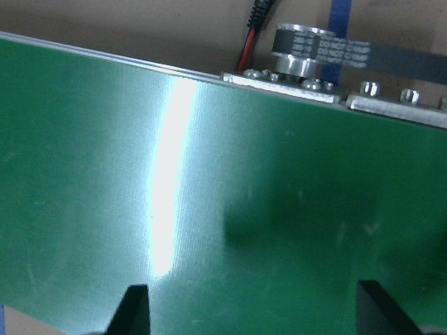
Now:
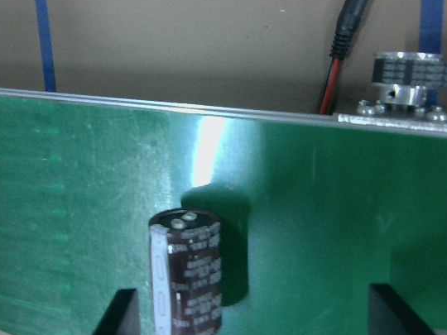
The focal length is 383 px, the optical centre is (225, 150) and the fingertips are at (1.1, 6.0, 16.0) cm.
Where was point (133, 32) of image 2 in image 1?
out of view
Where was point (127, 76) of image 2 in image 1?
[60, 23]
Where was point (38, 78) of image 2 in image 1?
out of view
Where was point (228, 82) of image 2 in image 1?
[153, 40]
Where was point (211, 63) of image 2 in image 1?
[140, 19]
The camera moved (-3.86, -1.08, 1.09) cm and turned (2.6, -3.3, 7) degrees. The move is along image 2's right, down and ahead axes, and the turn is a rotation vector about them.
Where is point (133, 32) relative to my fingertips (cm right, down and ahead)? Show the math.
Same point in image 1: out of view, so can't triangulate
Depth by eye ≈ 24.5 cm
Right of the camera = (x − centre x) × depth ÷ focal length = (133 − 225) × 24.5 ÷ 383 = -5.9 cm
Down from the camera = (y − centre y) × depth ÷ focal length = (32 − 150) × 24.5 ÷ 383 = -7.5 cm
From the fingertips = (right, down, depth) − fingertips = (-5.9, -7.5, 24.5) − (1.1, 6.0, 16.0) = (-7.0, -13.5, 8.5) cm
Would the fingertips close on that exact spot? no
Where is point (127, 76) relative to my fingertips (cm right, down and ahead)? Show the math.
Same point in image 1: (60, 23)
Lens distortion: small
With the camera's turn undone = (60, 23) rotated by (-2.6, 3.3, -7) degrees = (75, 64)
Parallax in x = 75 − 127 = -52 px
Pixels from centre = 75 − 225 = -150 px
Depth = (focal length × move right − pixels from centre × move ahead) ÷ parallax = (383 × (-3.86) − (-150) × 1.09) ÷ (-52) = (-1478.38 − (-163.5)) ÷ (-52) = -1314.88 ÷ (-52) = 25.3 cm
Right of the camera = (x − centre x) × depth ÷ focal length = (127 − 225) × 25.3 ÷ 383 = -6.5 cm
Down from the camera = (y − centre y) × depth ÷ focal length = (76 − 150) × 25.3 ÷ 383 = -4.9 cm
From the fingertips = (right, down, depth) − fingertips = (-6.5, -4.9, 25.3) − (1.1, 6.0, 16.0) = (-7.6, -10.9, 9.3) cm
Would the fingertips close on that exact spot? no
